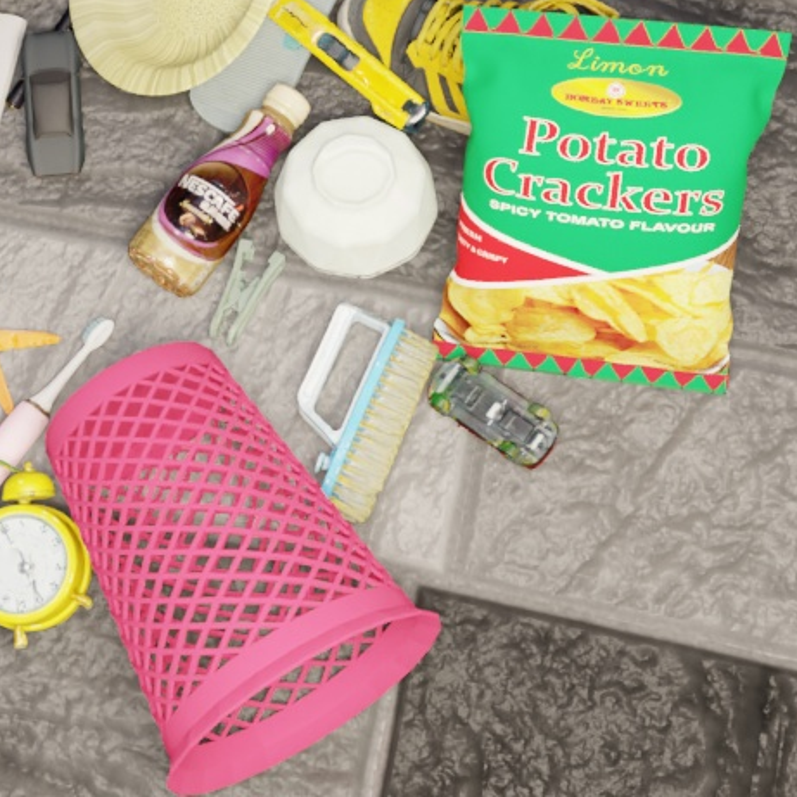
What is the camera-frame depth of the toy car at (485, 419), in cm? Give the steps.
Edges: (432, 371), (553, 448)
Actual size across the line of sight ≈ 9.5 cm
Size in pixels = sqrt((553 - 432)^2 + (448 - 371)^2) = 143 px
Focal length ≈ 1590 px
Depth = focal length * actual size / size in pixels = 1590 * 9.5 / 143 = 105.6 cm
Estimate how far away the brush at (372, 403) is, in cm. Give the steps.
Edges: (403, 320), (326, 497)
Actual size across the line of sight ≈ 12.8 cm
Size in pixels = sqrt((403 - 326)^2 + (497 - 320)^2) = 193 px
Depth = focal length * actual size / size in pixels = 1590 * 12.8 / 193 = 105.5 cm
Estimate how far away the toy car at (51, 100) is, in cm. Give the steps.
Edges: (48, 30), (54, 175)
Actual size across the line of sight ≈ 10.7 cm
Size in pixels = sqrt((54 - 48)^2 + (175 - 30)^2) = 145 px
Depth = focal length * actual size / size in pixels = 1590 * 10.7 / 145 = 117.3 cm
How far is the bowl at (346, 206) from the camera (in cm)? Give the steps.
Edges: (274, 197), (437, 197)
Actual size across the line of sight ≈ 11.4 cm
Size in pixels = 437 - 274 = 163 px
Depth = focal length * actual size / size in pixels = 1590 * 11.4 / 163 = 111.2 cm
